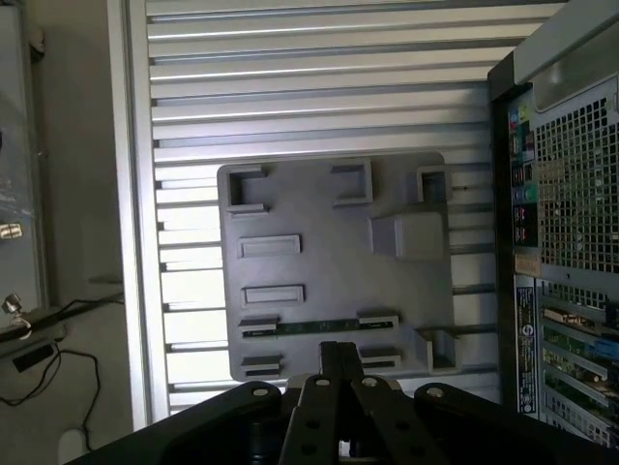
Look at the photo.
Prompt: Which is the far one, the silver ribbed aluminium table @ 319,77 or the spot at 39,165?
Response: the spot at 39,165

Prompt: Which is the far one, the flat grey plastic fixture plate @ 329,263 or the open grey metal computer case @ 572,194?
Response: the flat grey plastic fixture plate

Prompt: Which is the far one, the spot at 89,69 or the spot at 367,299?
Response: the spot at 89,69

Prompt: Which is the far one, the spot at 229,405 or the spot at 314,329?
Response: the spot at 314,329

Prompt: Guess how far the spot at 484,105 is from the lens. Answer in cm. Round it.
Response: 37 centimeters

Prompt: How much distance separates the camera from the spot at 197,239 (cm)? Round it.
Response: 37 centimeters

